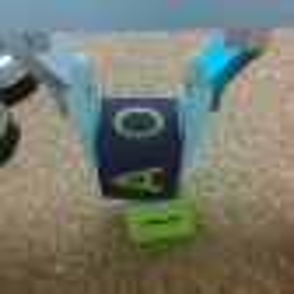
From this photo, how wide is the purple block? For the purple block, the width is 0.038 m.
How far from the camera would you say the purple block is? The distance between the lens and the purple block is 0.166 m.
